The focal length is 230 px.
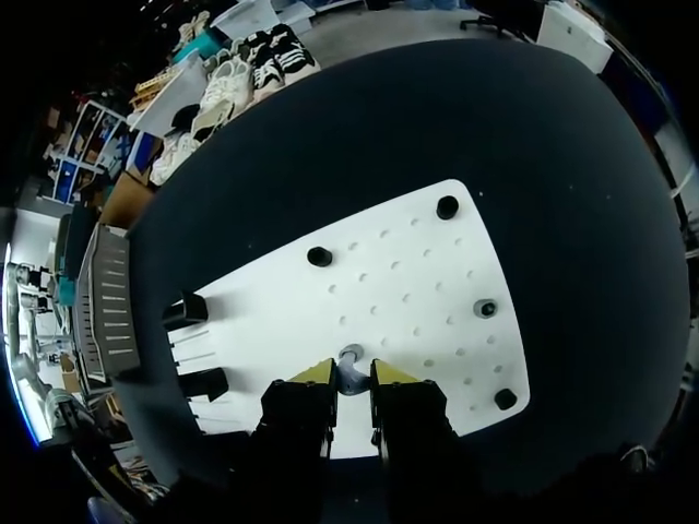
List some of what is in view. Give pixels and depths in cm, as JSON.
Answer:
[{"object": "tiny pale earbud", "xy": [350, 361], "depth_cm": 10.1}]

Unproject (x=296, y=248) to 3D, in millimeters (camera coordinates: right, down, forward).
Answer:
(-38, -17, 148)

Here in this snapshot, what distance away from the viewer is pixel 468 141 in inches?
5.23

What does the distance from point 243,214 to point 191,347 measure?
0.135 meters

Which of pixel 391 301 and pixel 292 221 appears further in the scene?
pixel 292 221

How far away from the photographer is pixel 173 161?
54.6 cm

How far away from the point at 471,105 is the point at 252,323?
244 mm

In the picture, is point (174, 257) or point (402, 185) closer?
point (402, 185)

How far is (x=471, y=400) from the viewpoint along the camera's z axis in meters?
0.112

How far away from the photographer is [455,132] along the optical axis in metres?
0.136

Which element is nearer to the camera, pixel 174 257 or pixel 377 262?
pixel 377 262

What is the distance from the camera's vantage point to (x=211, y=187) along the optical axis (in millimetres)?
193

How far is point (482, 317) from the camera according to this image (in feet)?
0.365

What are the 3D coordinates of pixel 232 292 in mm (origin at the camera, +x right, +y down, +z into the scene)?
(-95, 14, 160)

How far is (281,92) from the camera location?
0.609 feet

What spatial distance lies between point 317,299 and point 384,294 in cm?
4.2

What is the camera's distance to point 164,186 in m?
0.230
